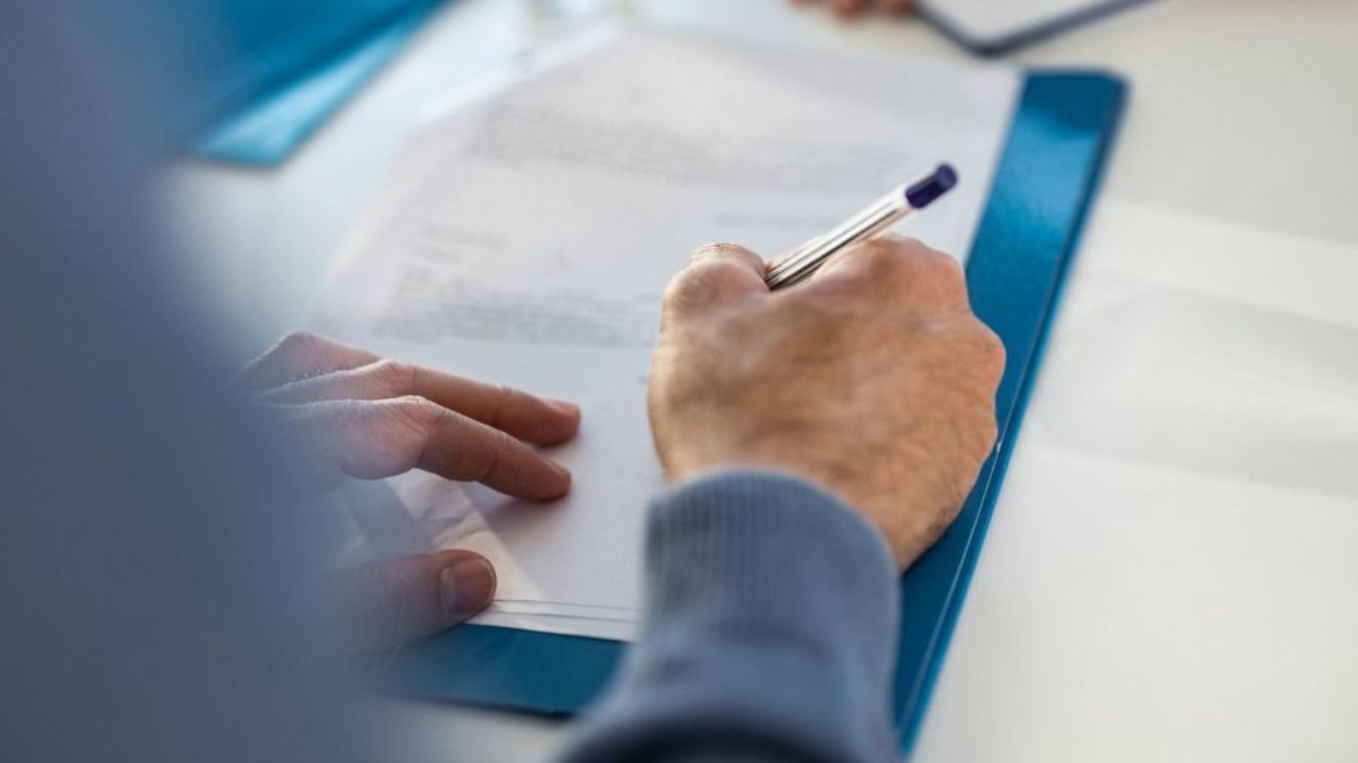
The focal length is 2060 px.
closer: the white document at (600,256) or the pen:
The pen
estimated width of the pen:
0.3 inches
